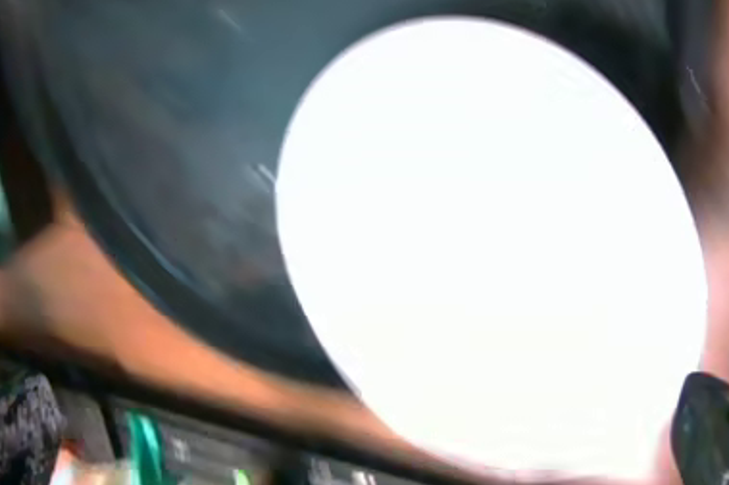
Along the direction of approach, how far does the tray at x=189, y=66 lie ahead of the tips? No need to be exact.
approximately 25 cm
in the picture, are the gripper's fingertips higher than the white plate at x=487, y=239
no
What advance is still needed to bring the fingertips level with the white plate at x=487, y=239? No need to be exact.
approximately 18 cm
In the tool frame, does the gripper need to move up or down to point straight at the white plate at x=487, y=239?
down
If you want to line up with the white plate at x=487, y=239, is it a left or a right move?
right
